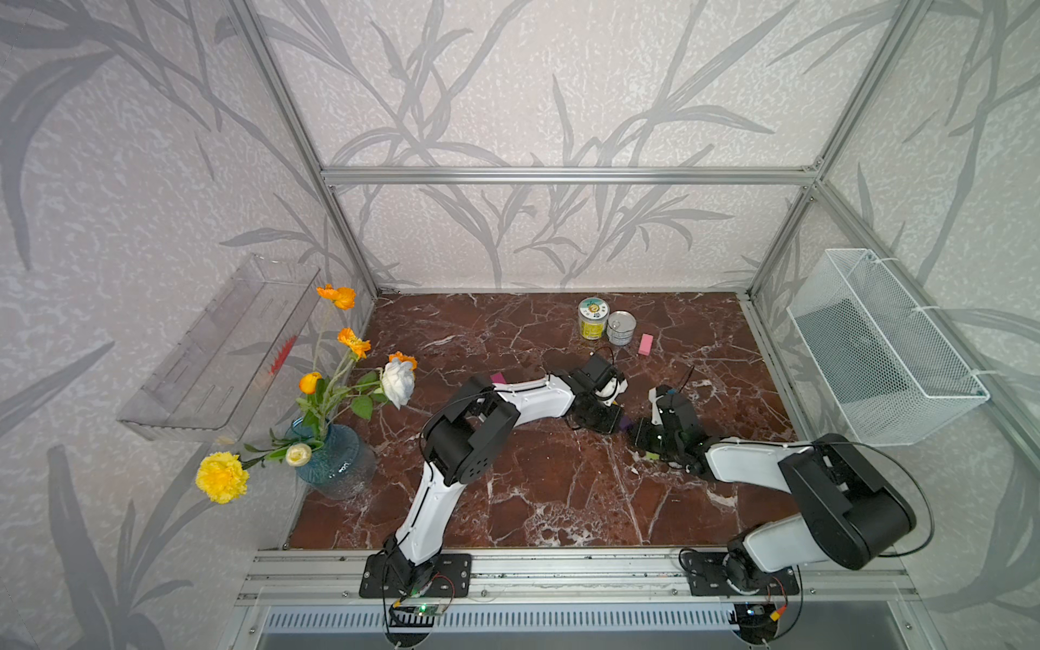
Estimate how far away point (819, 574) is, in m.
0.76
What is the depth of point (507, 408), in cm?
55.0
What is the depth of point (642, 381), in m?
1.04
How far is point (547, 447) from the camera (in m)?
0.92
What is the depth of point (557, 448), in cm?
91.7
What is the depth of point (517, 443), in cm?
92.3
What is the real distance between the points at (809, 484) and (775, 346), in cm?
79.6
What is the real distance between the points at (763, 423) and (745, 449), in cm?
42.8
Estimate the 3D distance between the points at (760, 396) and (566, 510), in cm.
56.5
